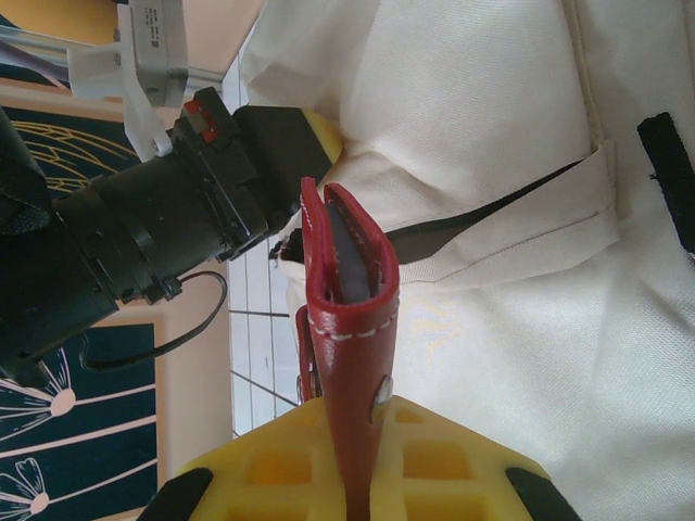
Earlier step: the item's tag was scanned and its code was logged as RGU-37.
- I wonder if the spot at (x=596, y=441) is further away from the camera than the red leather case @ (x=350, y=293).
= Yes
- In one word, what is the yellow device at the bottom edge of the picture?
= Gripper
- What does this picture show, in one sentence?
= A yellow gripper holds a red leather item near an opening in cream fabric while a black robotic arm reaches in from the side.
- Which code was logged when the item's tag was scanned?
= RGU-37
- From this vantage point, how far off is the spot at (x=401, y=100) (mm)? Digits only.
= 205
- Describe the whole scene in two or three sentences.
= A yellow gripper at the bottom edge holds a small red leather item with pale stitching and a metal snap, in front of cream-coloured fabric with a dark-edged opening. A black robotic arm with a yellow tip reaches in from the left. Behind it are white tiles and dark panels with line-drawn floral designs.
